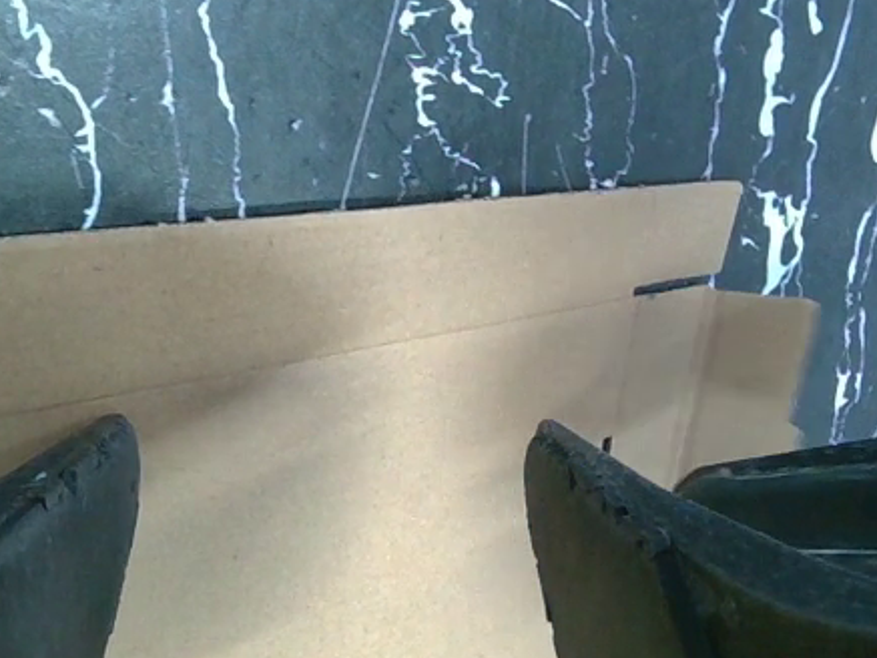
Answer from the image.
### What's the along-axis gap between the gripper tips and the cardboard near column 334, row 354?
26 millimeters in the pointing direction.

